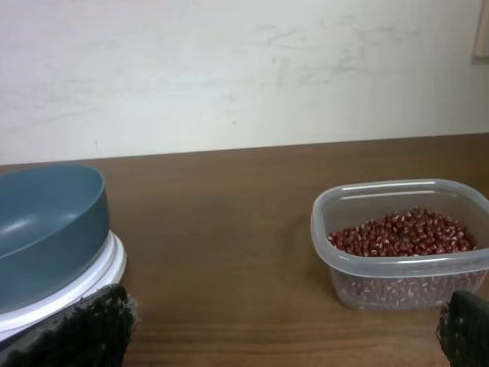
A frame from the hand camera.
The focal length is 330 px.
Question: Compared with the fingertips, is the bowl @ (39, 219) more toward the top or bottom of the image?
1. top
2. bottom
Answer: 1

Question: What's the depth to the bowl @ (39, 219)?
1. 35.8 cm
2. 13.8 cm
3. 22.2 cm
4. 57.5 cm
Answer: 1

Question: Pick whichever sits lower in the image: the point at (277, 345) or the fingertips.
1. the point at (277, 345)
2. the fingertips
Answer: 1

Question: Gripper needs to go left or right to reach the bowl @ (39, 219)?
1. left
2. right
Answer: 1

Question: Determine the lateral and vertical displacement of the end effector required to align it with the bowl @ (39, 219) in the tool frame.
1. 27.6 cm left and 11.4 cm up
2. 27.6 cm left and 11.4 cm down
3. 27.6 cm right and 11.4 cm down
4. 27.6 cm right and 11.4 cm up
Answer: 2

